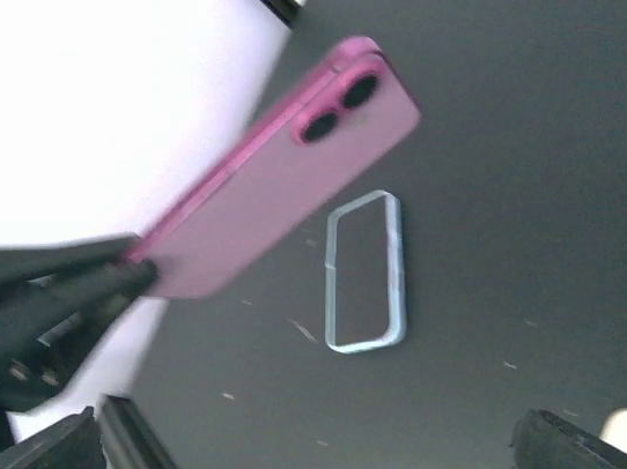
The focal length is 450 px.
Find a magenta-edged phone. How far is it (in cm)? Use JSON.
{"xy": [349, 110], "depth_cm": 16.0}
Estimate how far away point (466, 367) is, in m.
0.333
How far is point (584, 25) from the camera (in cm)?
35.8
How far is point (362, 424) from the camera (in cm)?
38.0
